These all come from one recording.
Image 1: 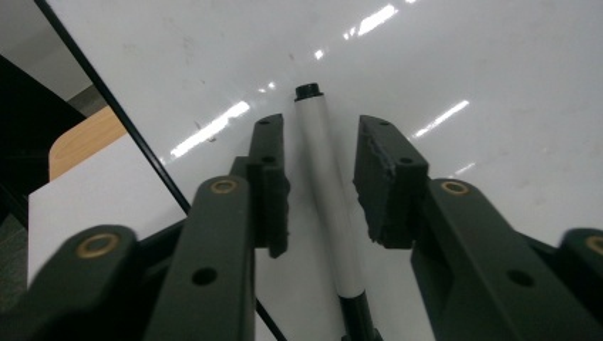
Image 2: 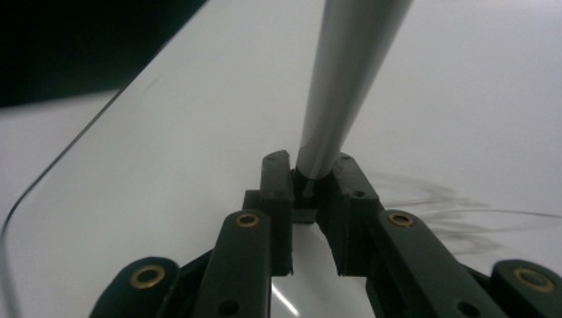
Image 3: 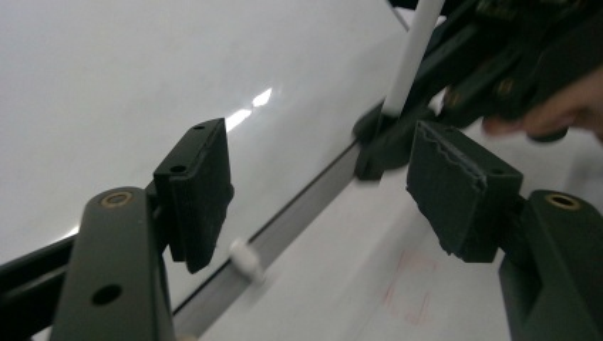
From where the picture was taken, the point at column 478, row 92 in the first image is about 11 cm away.
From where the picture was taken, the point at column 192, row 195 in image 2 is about 14 cm away.
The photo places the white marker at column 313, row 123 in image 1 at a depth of 10 cm.
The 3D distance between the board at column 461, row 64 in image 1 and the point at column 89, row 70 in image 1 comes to 13 cm.
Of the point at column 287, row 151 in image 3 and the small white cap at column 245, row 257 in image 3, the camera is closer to the small white cap at column 245, row 257 in image 3.
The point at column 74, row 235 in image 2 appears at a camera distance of 16 cm.
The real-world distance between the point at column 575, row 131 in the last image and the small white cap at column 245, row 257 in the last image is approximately 33 cm.
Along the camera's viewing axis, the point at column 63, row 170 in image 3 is 17 cm out.
